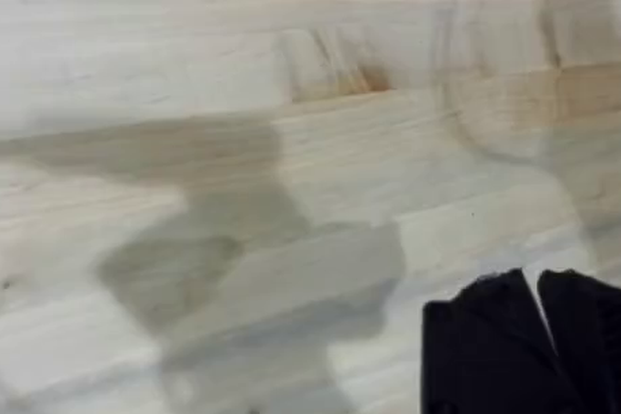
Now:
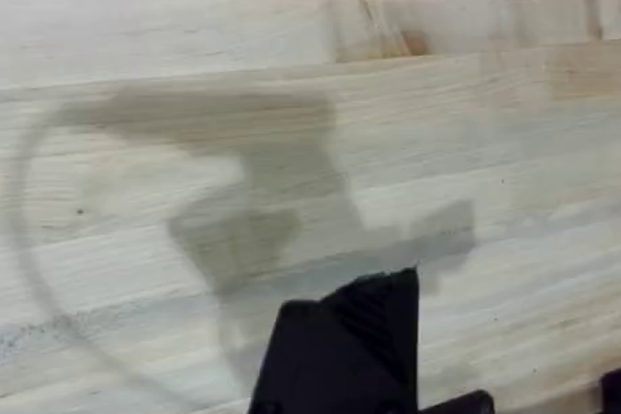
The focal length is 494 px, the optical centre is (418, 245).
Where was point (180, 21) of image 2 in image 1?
[116, 66]
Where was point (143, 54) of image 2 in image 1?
[75, 104]
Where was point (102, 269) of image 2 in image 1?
[37, 347]
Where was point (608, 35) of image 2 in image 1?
[565, 63]
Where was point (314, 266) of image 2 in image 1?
[281, 321]
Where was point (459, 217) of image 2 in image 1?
[432, 255]
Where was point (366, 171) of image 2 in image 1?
[331, 215]
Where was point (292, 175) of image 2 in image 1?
[252, 225]
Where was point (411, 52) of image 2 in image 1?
[370, 88]
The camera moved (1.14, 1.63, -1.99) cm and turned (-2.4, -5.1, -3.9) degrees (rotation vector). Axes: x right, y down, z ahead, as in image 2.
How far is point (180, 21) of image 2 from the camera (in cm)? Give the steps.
In image 1: (116, 66)
Lens distortion: small
With the camera's turn undone = (116, 66) rotated by (2.4, 5.1, 3.9) degrees = (182, 33)
Disparity in y = 33 - 21 = 12 px
Pixels from centre = 33 - 245 = -212 px
Depth = (focal length * move down - pixels from centre * move ahead) / disparity = (494 * 1.63 - (-212) * (-1.99)) / 12 = (805.22 - 421.88) / 12 = 383.34 / 12 = 31.9 cm
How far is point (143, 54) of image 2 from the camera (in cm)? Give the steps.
In image 1: (75, 104)
Lens distortion: small
With the camera's turn undone = (75, 104) rotated by (2.4, 5.1, 3.9) degrees = (143, 69)
Disparity in y = 69 - 54 = 15 px
Pixels from centre = 69 - 245 = -176 px
Depth = (focal length * move down - pixels from centre * move ahead) / disparity = (494 * 1.63 - (-176) * (-1.99)) / 15 = (805.22 - 350.24) / 15 = 454.98 / 15 = 30.3 cm
